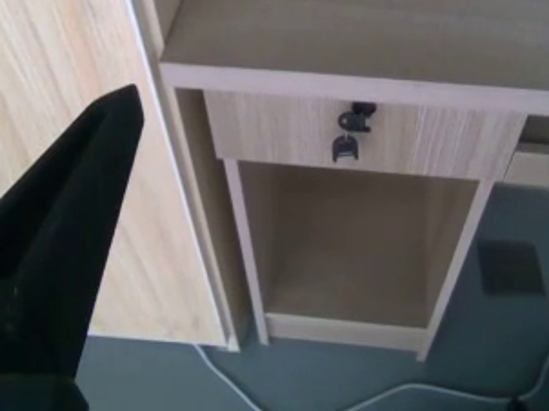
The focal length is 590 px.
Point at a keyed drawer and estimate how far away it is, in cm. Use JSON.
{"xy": [439, 142], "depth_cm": 57.0}
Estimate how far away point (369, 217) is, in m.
1.098
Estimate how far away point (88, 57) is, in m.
0.508
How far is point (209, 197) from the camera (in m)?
0.711
